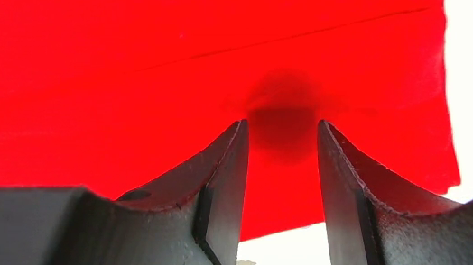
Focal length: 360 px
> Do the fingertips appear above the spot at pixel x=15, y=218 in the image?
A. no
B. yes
B
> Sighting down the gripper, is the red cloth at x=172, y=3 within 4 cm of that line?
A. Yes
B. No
B
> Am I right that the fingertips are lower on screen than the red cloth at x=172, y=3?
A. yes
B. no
A
